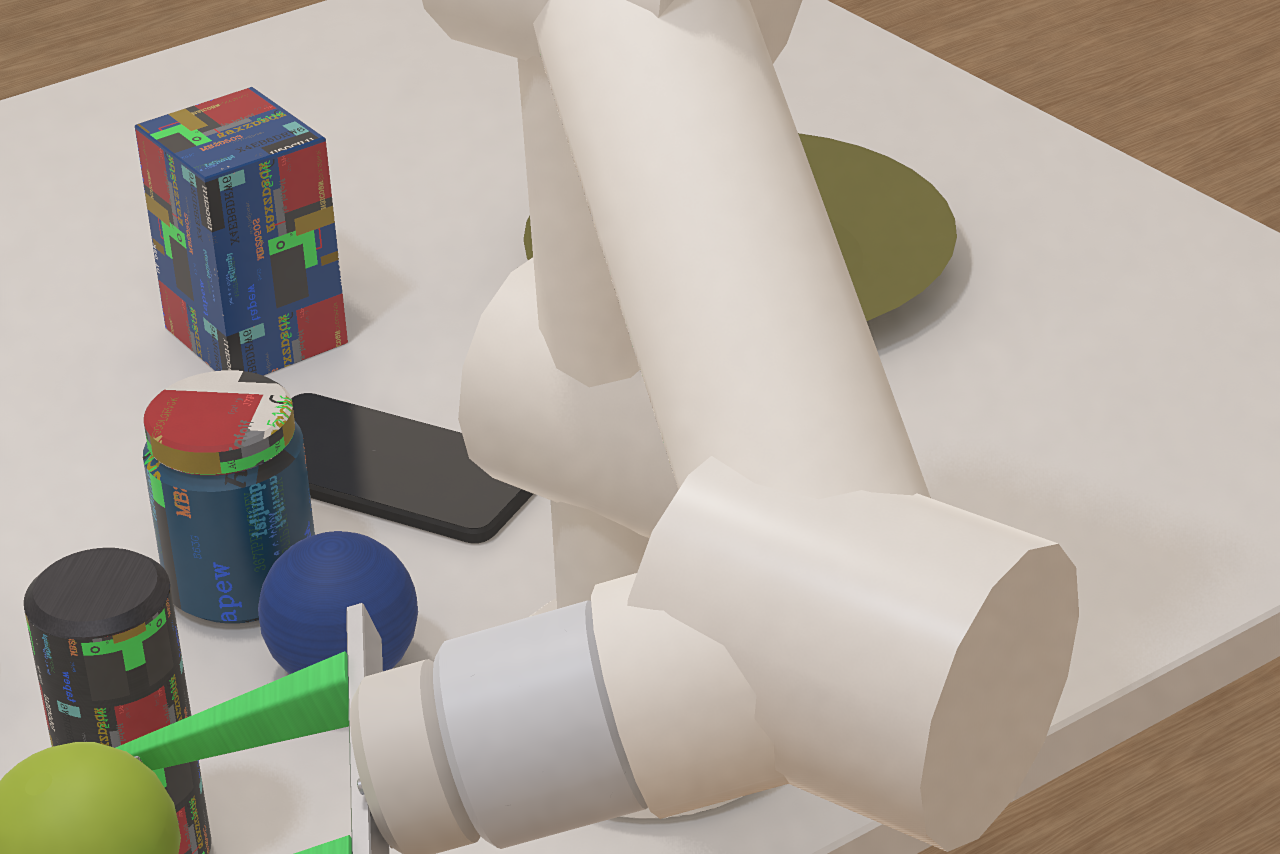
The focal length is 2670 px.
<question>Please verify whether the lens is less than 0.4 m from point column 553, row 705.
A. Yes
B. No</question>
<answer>B.</answer>
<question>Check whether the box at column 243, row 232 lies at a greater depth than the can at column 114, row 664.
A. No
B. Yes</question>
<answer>B.</answer>
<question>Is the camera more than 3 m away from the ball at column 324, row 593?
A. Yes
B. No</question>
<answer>B.</answer>
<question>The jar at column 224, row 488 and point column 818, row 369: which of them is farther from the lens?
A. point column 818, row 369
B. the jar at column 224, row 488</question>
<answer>B.</answer>
